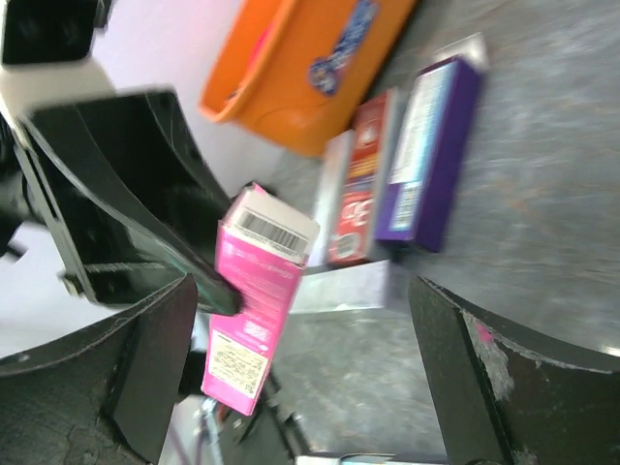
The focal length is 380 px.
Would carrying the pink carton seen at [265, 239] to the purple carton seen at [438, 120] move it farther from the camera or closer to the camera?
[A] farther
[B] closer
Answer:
A
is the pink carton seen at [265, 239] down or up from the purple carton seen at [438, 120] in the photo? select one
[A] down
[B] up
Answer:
A
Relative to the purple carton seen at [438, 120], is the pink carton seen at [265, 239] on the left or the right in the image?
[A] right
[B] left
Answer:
B
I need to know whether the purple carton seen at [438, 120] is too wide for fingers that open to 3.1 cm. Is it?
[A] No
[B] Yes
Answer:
B
